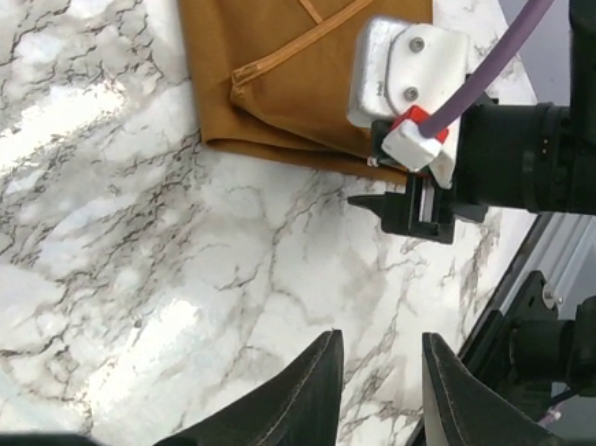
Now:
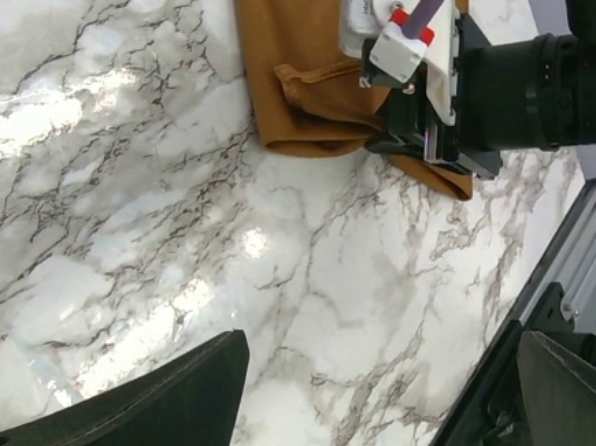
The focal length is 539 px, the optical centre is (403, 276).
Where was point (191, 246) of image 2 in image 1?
[146, 250]
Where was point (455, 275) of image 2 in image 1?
[429, 268]
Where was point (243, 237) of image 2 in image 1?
[200, 238]
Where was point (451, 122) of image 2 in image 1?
moved
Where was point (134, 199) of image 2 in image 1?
[83, 204]
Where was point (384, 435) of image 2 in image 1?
[360, 431]
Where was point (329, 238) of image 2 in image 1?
[292, 236]
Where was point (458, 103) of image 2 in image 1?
moved
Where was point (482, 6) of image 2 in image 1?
out of view
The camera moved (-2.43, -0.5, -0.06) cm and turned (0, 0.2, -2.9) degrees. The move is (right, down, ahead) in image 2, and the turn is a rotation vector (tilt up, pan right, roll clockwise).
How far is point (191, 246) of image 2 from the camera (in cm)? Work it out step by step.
Match in image 1: (146, 250)
Lens distortion: small
Without the rotation = (146, 250) rotated by (0, -0.2, 2.9) degrees = (145, 237)
Shift in x = 145 − 191 = -46 px
Pixels from centre = 145 − 403 = -258 px
Depth = (focal length × move right − pixels from centre × move ahead) ÷ shift = (539 × (-2.43) − (-258) × (-0.06)) ÷ (-46) = (-1309.77 − 15.48) ÷ (-46) = -1325.25 ÷ (-46) = 28.8 cm
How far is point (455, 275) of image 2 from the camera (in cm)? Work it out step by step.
Match in image 1: (429, 268)
Lens distortion: small
Without the rotation = (429, 268) rotated by (0, -0.2, 2.9) degrees = (427, 269)
Shift in x = 427 − 455 = -28 px
Pixels from centre = 427 − 403 = 24 px
Depth = (focal length × move right − pixels from centre × move ahead) ÷ shift = (539 × (-2.43) − 24 × (-0.06)) ÷ (-28) = (-1309.77 − (-1.44)) ÷ (-28) = -1308.33 ÷ (-28) = 46.7 cm
